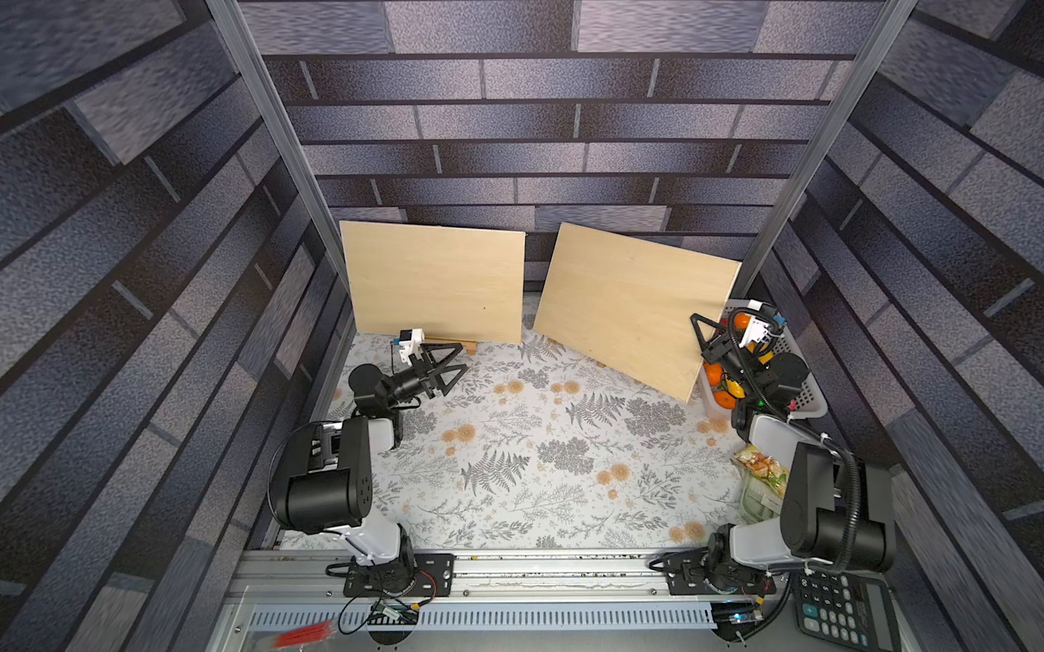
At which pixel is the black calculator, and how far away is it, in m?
(841, 605), 0.707 m
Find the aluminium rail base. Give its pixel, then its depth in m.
(751, 601), 0.731 m
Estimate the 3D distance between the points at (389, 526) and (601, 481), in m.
0.45
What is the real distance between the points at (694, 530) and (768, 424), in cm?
32.4
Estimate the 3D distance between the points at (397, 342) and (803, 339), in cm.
95.9
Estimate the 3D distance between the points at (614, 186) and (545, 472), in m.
0.72
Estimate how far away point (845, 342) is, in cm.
83.7
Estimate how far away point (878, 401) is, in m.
0.76
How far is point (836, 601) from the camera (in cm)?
71.4
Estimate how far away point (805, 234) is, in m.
0.97
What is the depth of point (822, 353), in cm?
90.4
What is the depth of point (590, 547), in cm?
79.7
